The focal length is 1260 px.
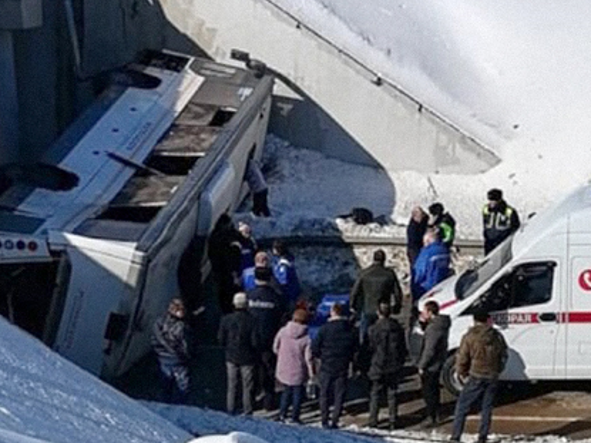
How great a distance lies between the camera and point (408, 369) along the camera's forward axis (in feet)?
48.2

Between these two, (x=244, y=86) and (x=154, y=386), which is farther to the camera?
(x=244, y=86)

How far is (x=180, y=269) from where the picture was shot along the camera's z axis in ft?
51.9

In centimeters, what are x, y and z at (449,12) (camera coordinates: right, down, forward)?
(311, -425, 2553)

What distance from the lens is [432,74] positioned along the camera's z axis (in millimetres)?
23444

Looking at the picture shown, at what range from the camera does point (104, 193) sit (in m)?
16.4

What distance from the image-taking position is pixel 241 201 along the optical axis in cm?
2018

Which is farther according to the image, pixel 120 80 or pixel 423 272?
pixel 120 80

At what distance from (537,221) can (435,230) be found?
3262 millimetres

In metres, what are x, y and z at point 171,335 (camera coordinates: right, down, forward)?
(-1.27, 1.16, 12.95)

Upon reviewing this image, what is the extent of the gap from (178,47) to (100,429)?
16.8 metres

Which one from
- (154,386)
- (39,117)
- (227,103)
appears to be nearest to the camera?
(154,386)

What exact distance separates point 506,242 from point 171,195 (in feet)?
14.7

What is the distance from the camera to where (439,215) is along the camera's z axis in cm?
1722

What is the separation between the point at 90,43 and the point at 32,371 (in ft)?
54.0

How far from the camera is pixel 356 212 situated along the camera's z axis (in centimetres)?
1999

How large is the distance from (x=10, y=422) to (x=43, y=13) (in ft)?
59.3

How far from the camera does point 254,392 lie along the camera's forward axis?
13.5 metres

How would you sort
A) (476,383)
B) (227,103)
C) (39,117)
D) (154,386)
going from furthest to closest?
(39,117), (227,103), (154,386), (476,383)

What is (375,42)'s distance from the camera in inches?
936

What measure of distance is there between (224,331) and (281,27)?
1145 cm

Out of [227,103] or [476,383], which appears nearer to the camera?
[476,383]

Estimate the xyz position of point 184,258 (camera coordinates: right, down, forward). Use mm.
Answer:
(-1408, 466, 15940)
